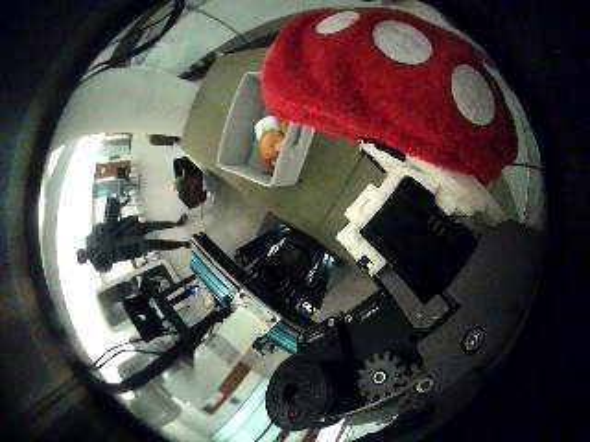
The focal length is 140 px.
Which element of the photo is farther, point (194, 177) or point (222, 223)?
point (222, 223)

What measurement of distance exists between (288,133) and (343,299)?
1.235 meters

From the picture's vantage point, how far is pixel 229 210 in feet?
4.448

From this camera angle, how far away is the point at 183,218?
1.806 m

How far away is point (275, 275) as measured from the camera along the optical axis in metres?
0.761

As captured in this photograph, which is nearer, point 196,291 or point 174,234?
point 196,291

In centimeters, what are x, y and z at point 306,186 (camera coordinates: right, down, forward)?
(5.4, -11.1, 49.9)

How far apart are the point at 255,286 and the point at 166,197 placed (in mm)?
2909

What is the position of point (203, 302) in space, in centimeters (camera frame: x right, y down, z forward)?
(-103.7, 100.7, 127.2)

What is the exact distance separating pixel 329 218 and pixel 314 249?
0.760 feet

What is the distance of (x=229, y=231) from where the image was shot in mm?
1419

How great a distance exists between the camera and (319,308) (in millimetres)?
334

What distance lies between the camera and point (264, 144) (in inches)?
16.31

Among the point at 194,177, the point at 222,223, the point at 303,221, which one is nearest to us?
the point at 303,221

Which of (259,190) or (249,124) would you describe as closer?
(249,124)

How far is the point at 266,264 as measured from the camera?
0.740 m

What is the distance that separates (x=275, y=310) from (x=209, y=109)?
1.056 meters

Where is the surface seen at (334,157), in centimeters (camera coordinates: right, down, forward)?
(14.4, -20.4, 43.8)

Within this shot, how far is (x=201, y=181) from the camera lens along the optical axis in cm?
110.6

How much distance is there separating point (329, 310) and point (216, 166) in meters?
1.429

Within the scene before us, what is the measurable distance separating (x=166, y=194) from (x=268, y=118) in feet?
9.270

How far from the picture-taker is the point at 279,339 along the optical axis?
0.352 metres

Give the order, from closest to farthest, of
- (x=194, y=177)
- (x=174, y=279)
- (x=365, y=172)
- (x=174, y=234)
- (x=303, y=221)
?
1. (x=365, y=172)
2. (x=303, y=221)
3. (x=194, y=177)
4. (x=174, y=234)
5. (x=174, y=279)
